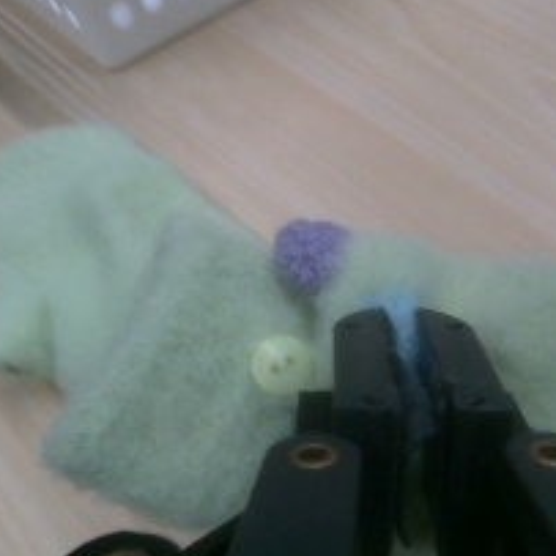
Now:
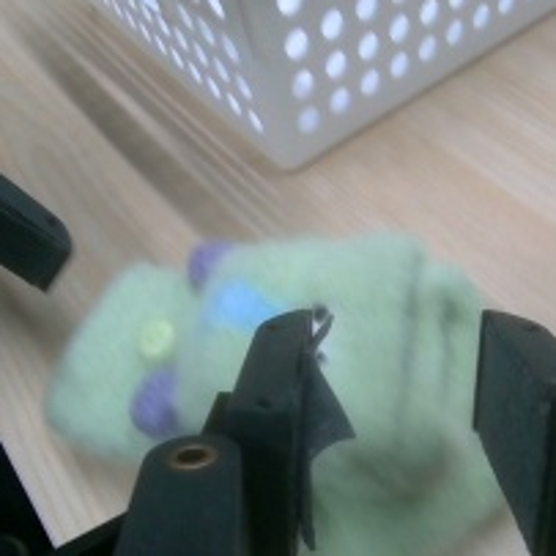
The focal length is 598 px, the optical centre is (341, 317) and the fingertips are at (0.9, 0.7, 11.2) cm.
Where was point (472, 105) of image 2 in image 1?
[285, 11]
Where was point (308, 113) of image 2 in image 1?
[119, 8]
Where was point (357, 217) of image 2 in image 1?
[175, 107]
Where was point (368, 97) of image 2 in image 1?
out of view
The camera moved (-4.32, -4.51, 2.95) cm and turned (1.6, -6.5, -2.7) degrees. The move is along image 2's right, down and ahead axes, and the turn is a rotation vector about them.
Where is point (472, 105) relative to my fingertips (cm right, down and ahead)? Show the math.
Match in image 1: (285, 11)
Lens distortion: small
With the camera's turn undone = (285, 11) rotated by (-1.6, 6.5, 2.7) degrees = (367, 32)
Parallax in x = 367 - 472 = -105 px
Pixels from centre = 367 - 341 = 26 px
Depth = (focal length · move right - pixels from centre · move ahead) / parallax = (598 · (-4.32) - 26 · 2.95) / (-105) = (-2583.36 - 76.7) / (-105) = -2660.06 / (-105) = 25.3 cm
Right of the camera = (x - centre x) · depth / focal length = (472 - 341) · 25.3 / 598 = 5.5 cm
Down from the camera = (y - centre y) · depth / focal length = (105 - 317) · 25.3 / 598 = -9.0 cm
From the fingertips = (right, down, depth) - fingertips = (5.5, -9.0, 25.3) - (0.9, 0.7, 11.2) = (4.6, -9.7, 14.1) cm
Between the fingers? no
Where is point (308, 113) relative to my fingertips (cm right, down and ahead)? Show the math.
Match in image 1: (119, 8)
Lens distortion: small
With the camera's turn undone = (119, 8) rotated by (-1.6, 6.5, 2.7) degrees = (209, 31)
Parallax in x = 209 - 308 = -99 px
Pixels from centre = 209 - 341 = -132 px
Depth = (focal length · move right - pixels from centre · move ahead) / parallax = (598 · (-4.32) - (-132) · 2.95) / (-99) = (-2583.36 - (-389.4)) / (-99) = -2193.96 / (-99) = 22.2 cm
Right of the camera = (x - centre x) · depth / focal length = (308 - 341) · 22.2 / 598 = -1.2 cm
Down from the camera = (y - centre y) · depth / focal length = (113 - 317) · 22.2 / 598 = -7.6 cm
From the fingertips = (right, down, depth) - fingertips = (-1.2, -7.6, 22.2) - (0.9, 0.7, 11.2) = (-2.1, -8.3, 11.0) cm
Between the fingers? no
